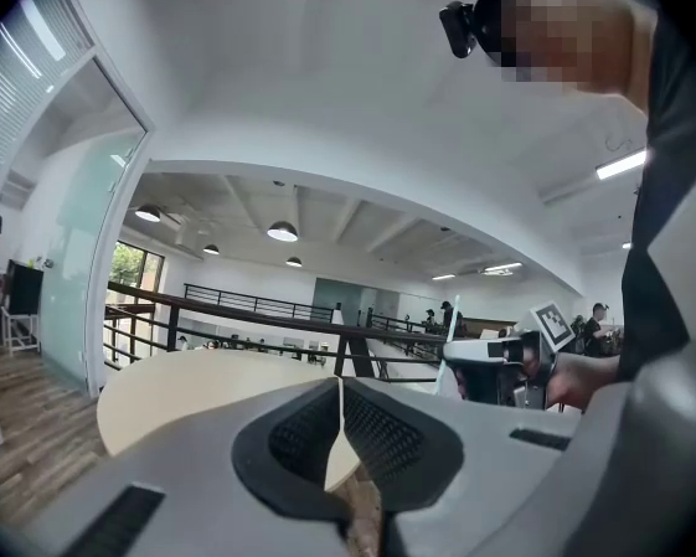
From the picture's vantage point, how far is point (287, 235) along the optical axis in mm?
3084

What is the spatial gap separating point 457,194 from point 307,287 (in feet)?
20.542

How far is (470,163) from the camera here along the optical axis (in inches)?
76.61

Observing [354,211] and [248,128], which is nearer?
[248,128]

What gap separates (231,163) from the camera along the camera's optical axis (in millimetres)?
1305

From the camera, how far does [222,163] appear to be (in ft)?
4.243

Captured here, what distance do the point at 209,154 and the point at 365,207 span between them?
3.991 metres

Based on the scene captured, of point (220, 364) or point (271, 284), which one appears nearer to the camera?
point (220, 364)

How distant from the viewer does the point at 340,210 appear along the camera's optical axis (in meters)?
5.247

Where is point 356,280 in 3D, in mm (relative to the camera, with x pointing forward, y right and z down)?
(7372, 345, 95)

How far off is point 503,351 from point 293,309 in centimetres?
734.2

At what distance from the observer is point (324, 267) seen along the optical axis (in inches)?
283.35

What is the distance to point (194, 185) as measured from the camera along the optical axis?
3.613 meters

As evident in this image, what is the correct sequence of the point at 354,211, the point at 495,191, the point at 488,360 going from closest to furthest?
the point at 488,360 < the point at 495,191 < the point at 354,211

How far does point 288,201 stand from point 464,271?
6.297 meters

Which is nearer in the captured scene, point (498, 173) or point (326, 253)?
point (498, 173)

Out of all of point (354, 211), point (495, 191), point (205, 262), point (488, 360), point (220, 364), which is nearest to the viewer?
point (488, 360)

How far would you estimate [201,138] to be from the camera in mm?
1248

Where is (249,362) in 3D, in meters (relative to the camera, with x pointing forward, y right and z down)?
(0.930, -0.561, 0.479)

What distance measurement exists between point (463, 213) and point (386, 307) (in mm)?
6320

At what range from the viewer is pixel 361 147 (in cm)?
160.6

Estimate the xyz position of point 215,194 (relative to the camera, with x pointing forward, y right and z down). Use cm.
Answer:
(411.7, -347.8, -228.7)

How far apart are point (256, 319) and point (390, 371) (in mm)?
5460
